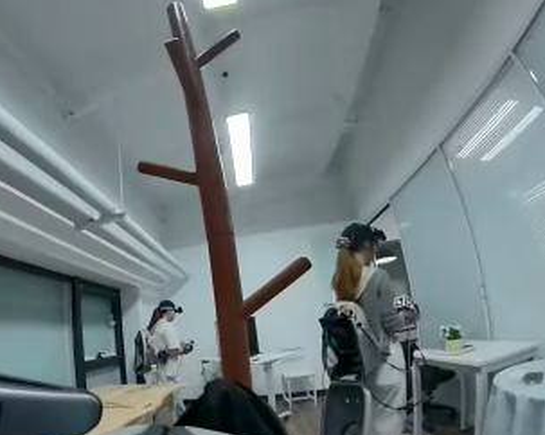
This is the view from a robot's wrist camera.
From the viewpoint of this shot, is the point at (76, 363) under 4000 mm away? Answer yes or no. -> Yes
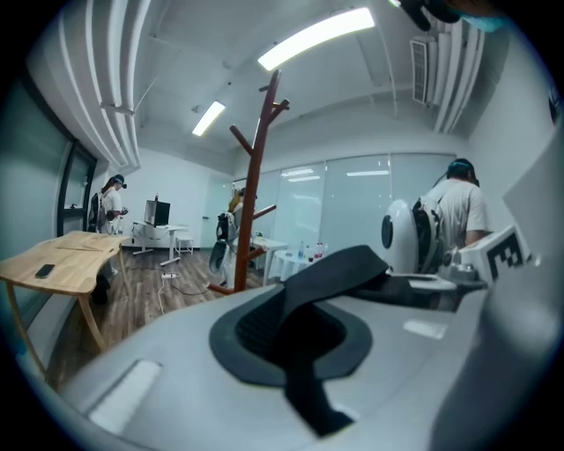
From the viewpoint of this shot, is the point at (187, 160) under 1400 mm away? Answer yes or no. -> No
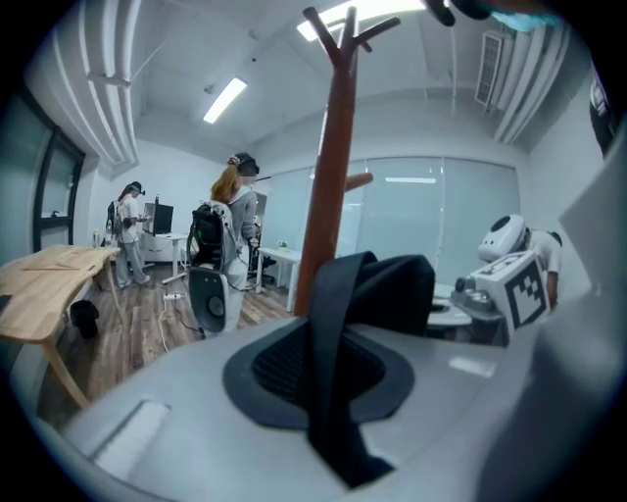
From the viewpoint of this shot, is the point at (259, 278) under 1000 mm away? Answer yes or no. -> No
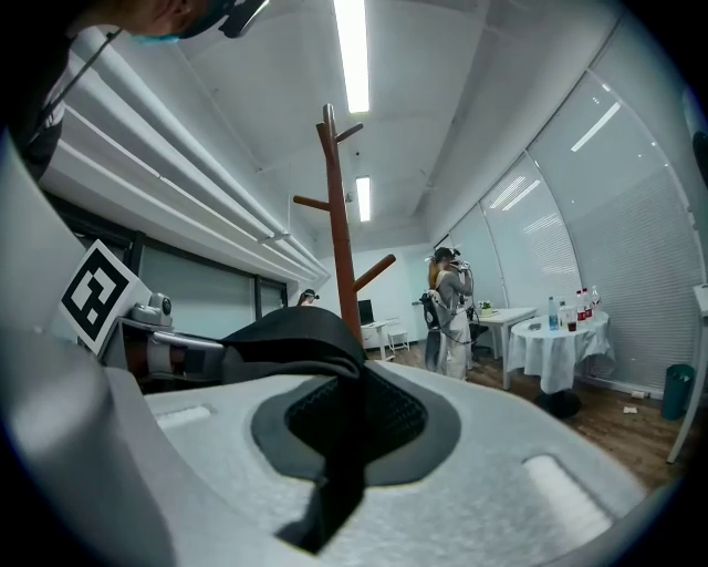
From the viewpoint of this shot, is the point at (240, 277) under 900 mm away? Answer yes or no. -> No
